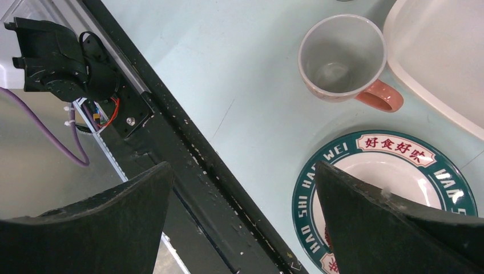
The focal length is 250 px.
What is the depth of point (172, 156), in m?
0.393
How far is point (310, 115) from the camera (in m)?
0.340
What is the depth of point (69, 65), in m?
0.312
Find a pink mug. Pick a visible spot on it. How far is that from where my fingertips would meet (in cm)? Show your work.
Where the fingertips would meet: pixel (243, 166), depth ≈ 14.9 cm
Pink mug: pixel (342, 57), depth ≈ 30.2 cm
Ahead = object depth - fingertip depth = 30.2 - 14.9 = 15.3 cm
Right of the fingertips ≈ 12.3 cm
Down from the fingertips ≈ -11.7 cm
Distance = √(ahead² + right² + down²) = √(15.3² + 12.3² + (-11.7)²) = 22.9 cm
